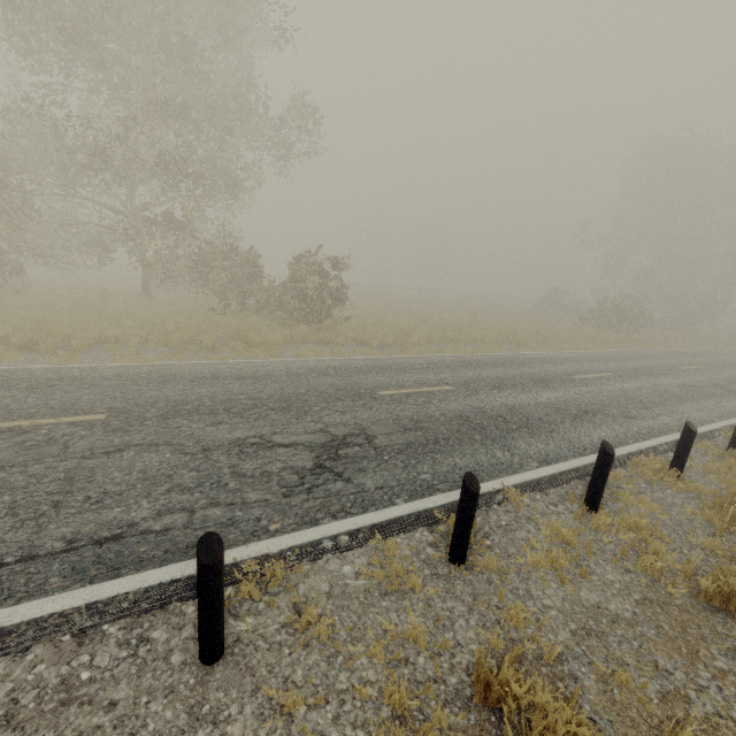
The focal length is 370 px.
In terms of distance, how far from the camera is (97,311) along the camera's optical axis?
542 inches

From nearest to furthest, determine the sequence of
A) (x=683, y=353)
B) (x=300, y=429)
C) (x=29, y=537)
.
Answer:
(x=29, y=537), (x=300, y=429), (x=683, y=353)

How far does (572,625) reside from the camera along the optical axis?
3.52 meters

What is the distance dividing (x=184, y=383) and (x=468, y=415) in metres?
6.11

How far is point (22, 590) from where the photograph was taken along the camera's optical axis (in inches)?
122

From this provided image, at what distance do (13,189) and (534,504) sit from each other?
63.7 feet

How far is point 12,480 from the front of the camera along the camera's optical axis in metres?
4.30

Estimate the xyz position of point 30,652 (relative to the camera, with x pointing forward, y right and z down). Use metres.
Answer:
(2.77, -2.54, 2.14)

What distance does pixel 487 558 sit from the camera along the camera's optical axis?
13.4ft

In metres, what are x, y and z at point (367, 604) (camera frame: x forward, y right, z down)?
(3.50, -0.01, 2.25)

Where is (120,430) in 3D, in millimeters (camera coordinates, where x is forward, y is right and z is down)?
(5633, -3793, 959)

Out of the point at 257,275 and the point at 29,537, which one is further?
the point at 257,275

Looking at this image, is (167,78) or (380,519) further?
(167,78)

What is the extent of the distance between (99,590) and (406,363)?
946cm

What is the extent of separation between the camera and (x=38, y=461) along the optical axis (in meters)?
4.68

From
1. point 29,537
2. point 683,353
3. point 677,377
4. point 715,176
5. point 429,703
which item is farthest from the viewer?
point 715,176

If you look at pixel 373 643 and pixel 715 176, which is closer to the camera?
pixel 373 643

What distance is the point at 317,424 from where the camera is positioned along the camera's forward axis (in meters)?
6.57

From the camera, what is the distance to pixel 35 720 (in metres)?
2.42

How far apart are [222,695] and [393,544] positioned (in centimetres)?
201

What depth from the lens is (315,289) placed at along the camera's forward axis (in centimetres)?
1702
